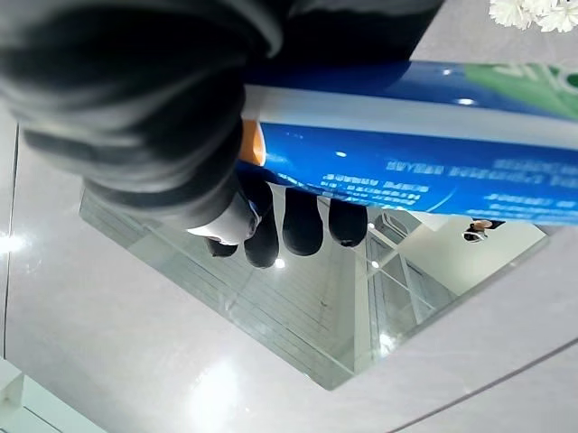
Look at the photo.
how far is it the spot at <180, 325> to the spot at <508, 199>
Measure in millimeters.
742 millimeters

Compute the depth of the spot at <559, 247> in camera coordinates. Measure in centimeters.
43.3 centimeters

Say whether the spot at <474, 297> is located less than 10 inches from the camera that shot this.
nope

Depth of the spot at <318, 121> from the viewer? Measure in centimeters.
8.5 centimeters

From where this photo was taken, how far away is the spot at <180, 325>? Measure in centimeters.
71.7 centimeters

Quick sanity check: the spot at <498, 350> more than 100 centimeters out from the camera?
nope

